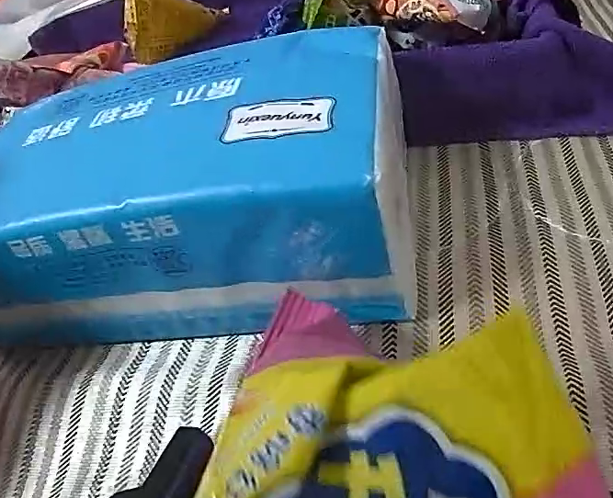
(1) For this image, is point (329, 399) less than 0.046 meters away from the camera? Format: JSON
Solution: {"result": false}
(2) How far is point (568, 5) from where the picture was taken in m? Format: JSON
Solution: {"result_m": 0.211}
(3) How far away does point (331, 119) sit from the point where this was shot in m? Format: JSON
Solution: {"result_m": 0.134}
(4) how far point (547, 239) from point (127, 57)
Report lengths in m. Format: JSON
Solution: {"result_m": 0.258}
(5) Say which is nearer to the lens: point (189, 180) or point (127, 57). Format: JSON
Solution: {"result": "point (189, 180)"}
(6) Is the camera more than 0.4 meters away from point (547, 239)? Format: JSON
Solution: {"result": false}
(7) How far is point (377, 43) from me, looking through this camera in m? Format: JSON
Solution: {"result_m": 0.163}
